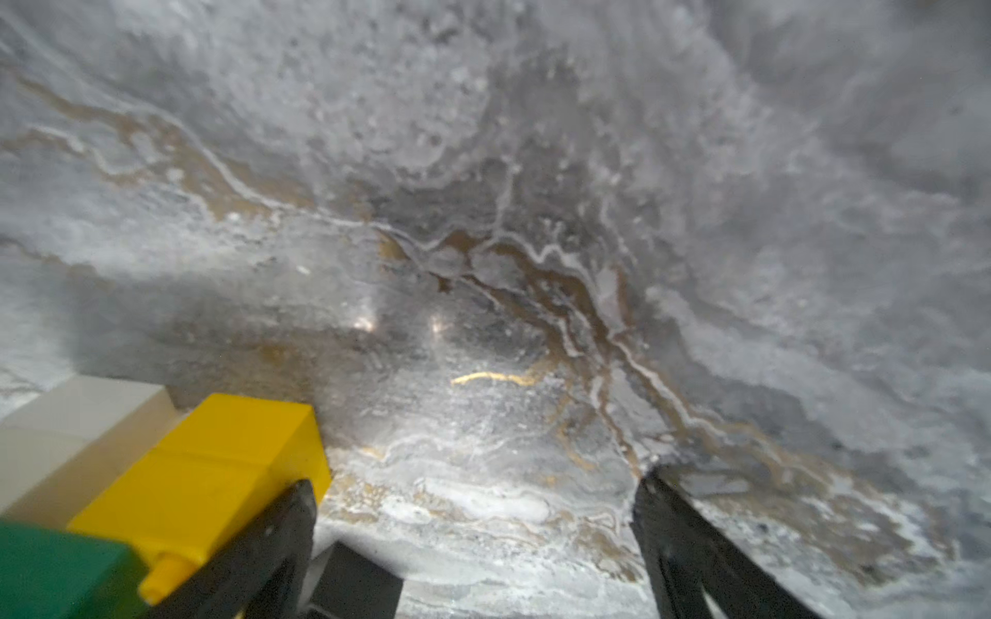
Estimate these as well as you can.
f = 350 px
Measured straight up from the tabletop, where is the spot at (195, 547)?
3.6 centimetres
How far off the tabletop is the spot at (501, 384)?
0.0 centimetres
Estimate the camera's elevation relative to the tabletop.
6.8 centimetres
